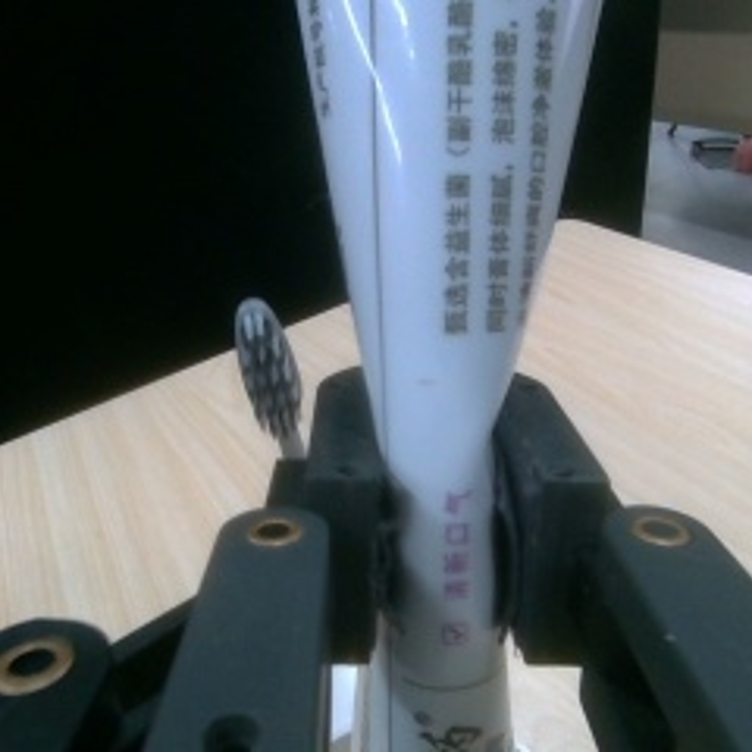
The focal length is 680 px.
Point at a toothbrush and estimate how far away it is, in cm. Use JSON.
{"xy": [267, 368], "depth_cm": 14.7}
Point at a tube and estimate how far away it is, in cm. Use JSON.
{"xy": [443, 79], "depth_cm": 6.2}
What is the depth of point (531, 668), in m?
0.264
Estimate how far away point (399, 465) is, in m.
0.078
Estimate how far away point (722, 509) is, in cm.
31.1
